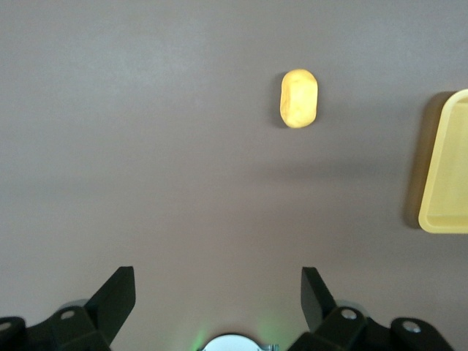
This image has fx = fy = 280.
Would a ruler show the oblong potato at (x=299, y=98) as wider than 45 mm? Yes.
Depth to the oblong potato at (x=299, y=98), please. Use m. Around 0.440 m.
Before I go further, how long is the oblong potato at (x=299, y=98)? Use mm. Around 92 mm.
